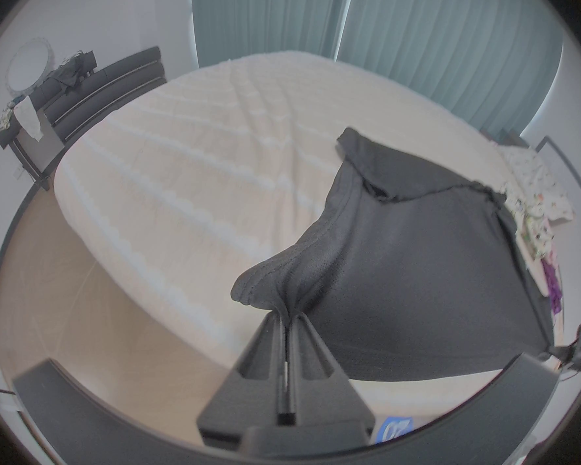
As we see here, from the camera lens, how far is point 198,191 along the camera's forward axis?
0.575ft

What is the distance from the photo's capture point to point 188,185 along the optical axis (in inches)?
6.99

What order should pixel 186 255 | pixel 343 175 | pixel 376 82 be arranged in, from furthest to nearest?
pixel 376 82 → pixel 343 175 → pixel 186 255

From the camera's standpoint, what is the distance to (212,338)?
4.53 inches

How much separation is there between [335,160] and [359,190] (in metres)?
0.066

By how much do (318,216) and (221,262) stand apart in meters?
0.104

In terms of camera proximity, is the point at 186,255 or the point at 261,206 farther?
the point at 261,206

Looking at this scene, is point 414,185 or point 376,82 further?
point 376,82

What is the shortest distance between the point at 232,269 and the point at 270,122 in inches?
9.68

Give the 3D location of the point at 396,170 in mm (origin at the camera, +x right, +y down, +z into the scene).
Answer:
(153, -87, 212)

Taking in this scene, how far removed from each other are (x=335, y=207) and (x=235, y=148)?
0.160 meters

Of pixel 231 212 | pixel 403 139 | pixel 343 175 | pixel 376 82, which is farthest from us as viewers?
pixel 376 82

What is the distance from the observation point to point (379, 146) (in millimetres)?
230

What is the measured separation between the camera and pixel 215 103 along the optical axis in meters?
0.282

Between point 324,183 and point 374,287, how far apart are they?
129mm

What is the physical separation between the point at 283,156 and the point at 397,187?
0.513ft

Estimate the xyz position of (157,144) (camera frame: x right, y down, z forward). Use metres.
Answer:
(-0.215, -0.141, 0.208)

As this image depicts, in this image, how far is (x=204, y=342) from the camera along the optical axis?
4.42 inches

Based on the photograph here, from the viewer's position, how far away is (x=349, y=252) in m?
0.157

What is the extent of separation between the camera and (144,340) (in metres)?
0.102

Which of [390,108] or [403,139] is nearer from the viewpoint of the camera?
[403,139]

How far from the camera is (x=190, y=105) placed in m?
0.274

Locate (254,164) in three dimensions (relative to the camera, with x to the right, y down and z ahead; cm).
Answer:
(-4.6, -8.6, 20.3)
